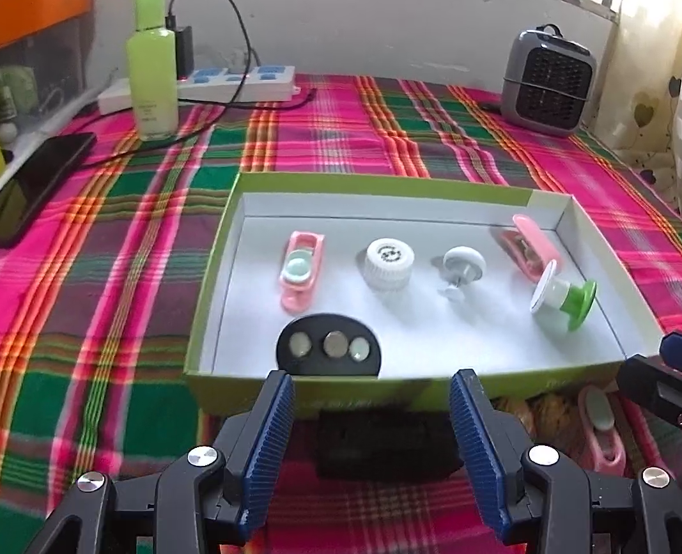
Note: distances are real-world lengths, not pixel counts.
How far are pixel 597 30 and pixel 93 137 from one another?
33.10 inches

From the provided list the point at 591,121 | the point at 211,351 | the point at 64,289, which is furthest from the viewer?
the point at 591,121

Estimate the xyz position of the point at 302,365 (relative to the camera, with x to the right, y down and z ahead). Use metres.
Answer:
(-0.016, 0.037, 0.162)

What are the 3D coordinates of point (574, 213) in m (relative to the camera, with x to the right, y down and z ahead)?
(0.171, -0.047, 0.252)

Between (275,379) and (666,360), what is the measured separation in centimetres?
17.8

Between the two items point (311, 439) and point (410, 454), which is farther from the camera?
point (311, 439)

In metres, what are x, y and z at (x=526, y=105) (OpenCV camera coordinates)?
(0.226, -0.215, 0.417)

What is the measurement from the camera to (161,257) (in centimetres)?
23.2

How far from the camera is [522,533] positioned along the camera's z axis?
0.060m

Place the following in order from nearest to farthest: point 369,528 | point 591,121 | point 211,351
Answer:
point 369,528 → point 211,351 → point 591,121

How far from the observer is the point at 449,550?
4.93 inches

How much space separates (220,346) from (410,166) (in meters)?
0.228

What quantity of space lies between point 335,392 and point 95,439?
11.8cm

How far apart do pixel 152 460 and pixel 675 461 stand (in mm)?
270

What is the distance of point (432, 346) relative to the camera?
19.7 centimetres

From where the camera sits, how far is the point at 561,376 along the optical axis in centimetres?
15.1

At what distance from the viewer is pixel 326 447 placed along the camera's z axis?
14.0cm

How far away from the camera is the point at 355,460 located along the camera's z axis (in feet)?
0.447

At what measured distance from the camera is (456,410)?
108 mm

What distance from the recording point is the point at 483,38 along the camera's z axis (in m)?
0.555

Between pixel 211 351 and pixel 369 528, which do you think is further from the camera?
pixel 211 351

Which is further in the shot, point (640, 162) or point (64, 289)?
point (640, 162)

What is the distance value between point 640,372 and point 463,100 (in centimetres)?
48.0
